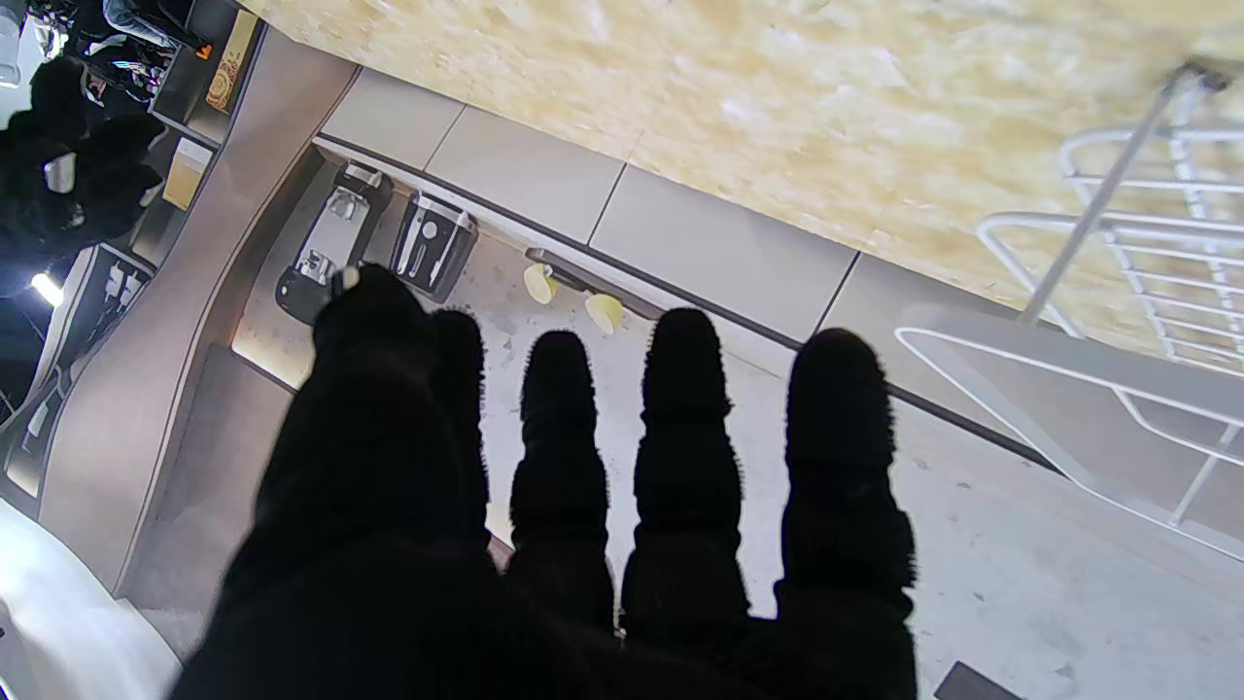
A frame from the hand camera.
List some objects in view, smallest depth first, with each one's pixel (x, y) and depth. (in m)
- white wire dish rack: [1157, 191]; 0.203 m
- black silver coffee machine: [343, 227]; 0.658 m
- cardboard box: [190, 159]; 0.871 m

